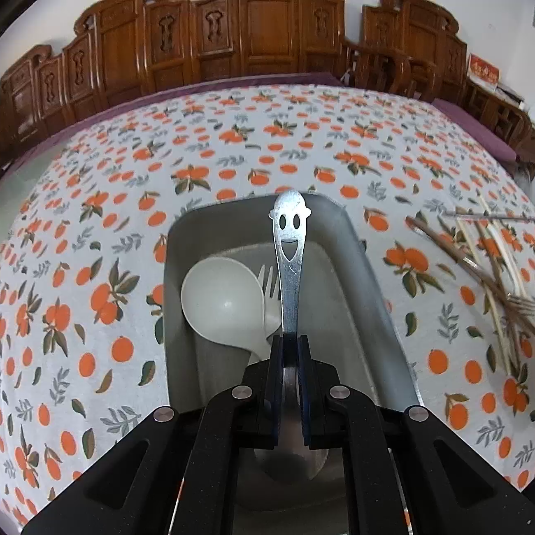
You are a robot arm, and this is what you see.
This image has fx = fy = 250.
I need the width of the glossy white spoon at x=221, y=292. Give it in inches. approx. 2.1 inches
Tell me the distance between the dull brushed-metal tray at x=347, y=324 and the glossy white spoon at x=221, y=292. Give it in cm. approx. 9.3 centimetres
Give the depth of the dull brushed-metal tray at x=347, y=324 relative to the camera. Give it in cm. approx. 18.1 centimetres
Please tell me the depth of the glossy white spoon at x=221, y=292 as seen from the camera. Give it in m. approx. 0.164 metres
